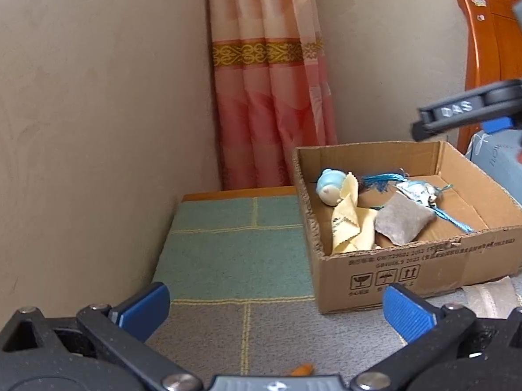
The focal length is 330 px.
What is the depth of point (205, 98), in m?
0.733
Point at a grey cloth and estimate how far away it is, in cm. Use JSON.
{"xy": [401, 219], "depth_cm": 36.9}
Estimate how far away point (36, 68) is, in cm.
17.4
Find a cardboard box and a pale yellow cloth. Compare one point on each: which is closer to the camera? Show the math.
Cardboard box: pixel (445, 258), depth ≈ 28.0 cm
Pale yellow cloth: pixel (352, 223), depth ≈ 37.2 cm
Compare the depths: 28.0 < 37.2
Closer to the camera: cardboard box
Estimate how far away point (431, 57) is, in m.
1.105
